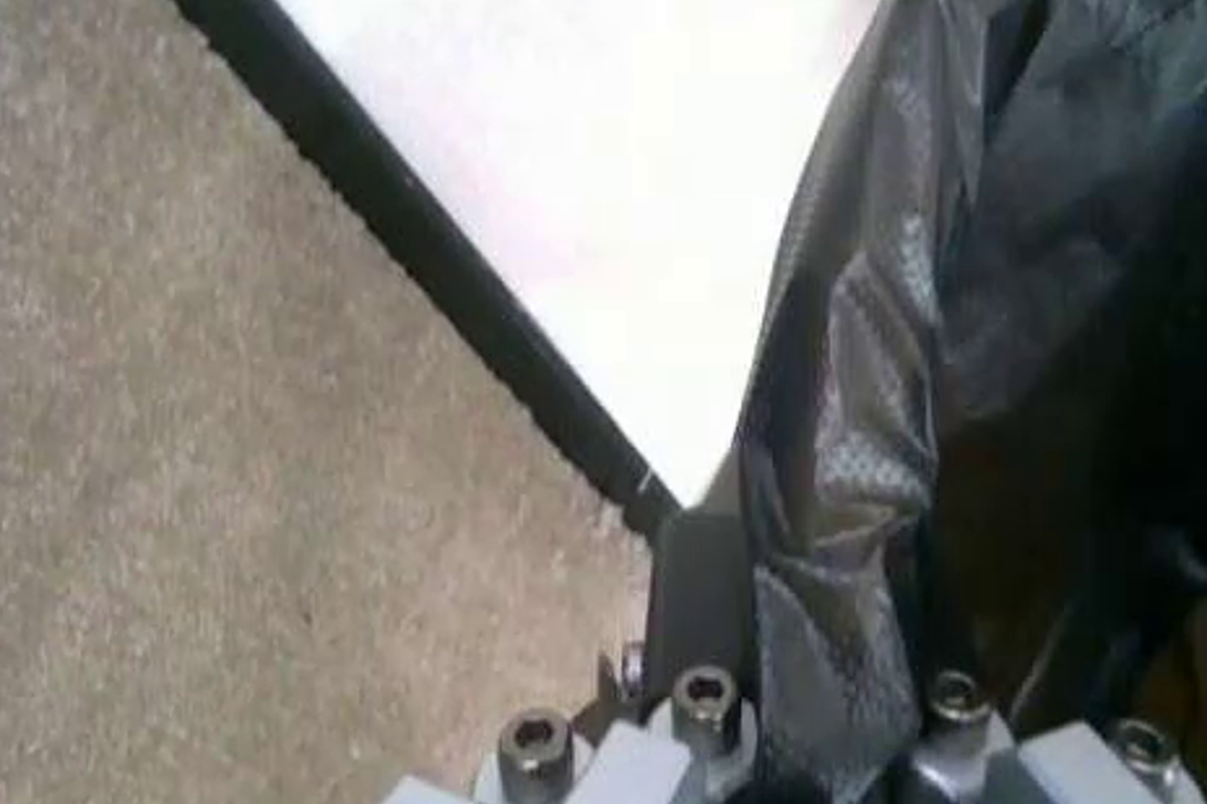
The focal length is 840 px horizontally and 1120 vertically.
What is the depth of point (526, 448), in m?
0.61
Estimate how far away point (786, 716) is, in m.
0.09
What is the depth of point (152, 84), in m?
0.43
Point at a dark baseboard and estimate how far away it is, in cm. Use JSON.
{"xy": [394, 191], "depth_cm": 50.7}
